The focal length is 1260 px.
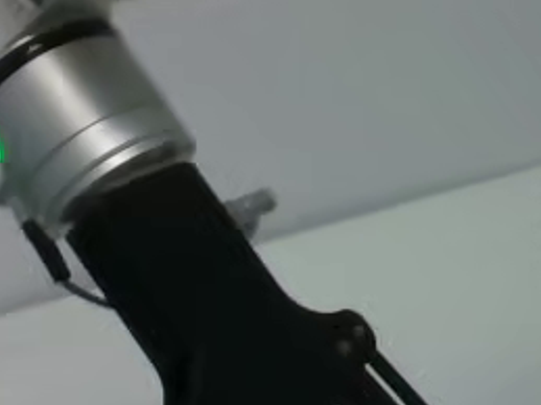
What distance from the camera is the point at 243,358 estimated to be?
0.399 m

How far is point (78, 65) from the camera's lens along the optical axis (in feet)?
1.383

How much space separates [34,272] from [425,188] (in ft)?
0.972

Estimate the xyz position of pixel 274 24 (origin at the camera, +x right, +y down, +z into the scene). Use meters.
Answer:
(0.003, -0.126, 0.905)

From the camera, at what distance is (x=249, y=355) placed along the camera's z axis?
400 millimetres

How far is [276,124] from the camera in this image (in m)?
0.924

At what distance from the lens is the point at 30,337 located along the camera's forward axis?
2.731 feet

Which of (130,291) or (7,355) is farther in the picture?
(7,355)

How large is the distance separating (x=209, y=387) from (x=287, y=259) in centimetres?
49.2

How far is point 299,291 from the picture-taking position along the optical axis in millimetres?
821

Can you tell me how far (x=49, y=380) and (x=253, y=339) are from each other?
1.248 feet

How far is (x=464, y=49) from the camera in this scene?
3.106ft

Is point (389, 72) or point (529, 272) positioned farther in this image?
point (389, 72)

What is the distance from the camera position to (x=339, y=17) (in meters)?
0.916

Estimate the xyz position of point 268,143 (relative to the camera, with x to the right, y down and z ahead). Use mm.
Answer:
(-1, -43, 926)

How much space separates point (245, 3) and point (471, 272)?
0.831 feet

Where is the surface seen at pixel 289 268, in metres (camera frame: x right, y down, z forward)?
(0.013, 0.045, 0.869)

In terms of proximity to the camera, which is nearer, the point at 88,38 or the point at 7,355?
the point at 88,38

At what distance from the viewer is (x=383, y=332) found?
72.9cm

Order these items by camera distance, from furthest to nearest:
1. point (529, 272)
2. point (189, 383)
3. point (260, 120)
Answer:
point (260, 120), point (529, 272), point (189, 383)

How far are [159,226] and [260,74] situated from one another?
20.21 inches

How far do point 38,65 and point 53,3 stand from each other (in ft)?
0.071

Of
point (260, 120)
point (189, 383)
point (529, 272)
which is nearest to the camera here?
point (189, 383)
